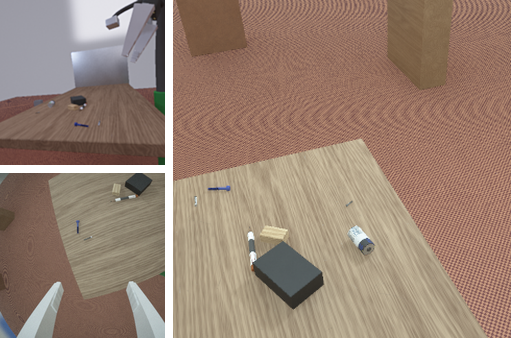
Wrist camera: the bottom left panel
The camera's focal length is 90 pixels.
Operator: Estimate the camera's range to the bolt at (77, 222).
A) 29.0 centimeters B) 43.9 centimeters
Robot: A
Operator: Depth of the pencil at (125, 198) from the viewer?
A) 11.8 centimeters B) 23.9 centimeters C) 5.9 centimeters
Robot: B
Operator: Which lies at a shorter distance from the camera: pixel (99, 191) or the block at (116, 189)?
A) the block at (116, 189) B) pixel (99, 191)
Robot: A
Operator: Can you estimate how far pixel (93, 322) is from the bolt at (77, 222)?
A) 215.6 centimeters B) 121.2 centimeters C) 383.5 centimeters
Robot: B
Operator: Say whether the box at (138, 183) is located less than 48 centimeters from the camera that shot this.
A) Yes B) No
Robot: A
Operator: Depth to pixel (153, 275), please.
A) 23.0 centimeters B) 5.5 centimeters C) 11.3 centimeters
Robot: A
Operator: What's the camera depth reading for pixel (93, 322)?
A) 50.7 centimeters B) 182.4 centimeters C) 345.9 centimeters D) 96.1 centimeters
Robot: D
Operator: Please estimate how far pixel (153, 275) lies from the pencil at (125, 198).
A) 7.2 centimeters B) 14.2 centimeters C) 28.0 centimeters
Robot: C
